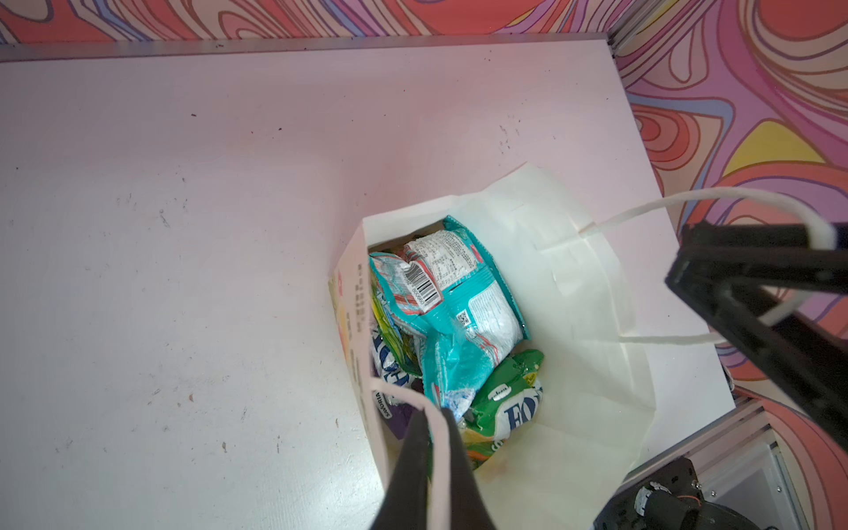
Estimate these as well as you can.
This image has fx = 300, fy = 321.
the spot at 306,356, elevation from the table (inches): 0
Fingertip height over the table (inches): 12
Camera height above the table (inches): 16
